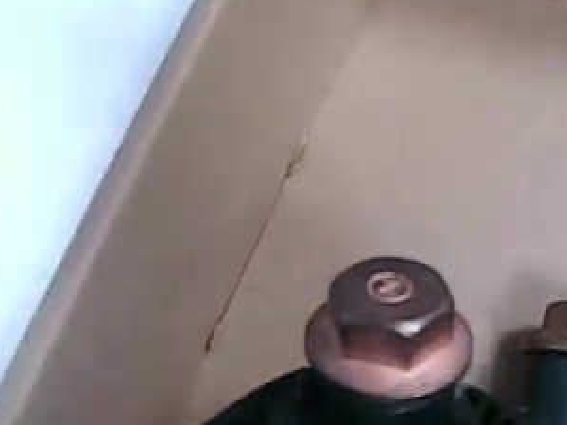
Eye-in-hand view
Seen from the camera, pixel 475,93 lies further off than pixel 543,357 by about 4.2 centimeters.
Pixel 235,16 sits 15.5 centimeters from the camera.
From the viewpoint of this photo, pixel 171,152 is 15.0 centimeters away.
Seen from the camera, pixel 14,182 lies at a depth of 20.8 centimeters.
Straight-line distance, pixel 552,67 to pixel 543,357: 7.1 centimeters.
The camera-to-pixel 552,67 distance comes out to 18.4 centimeters.
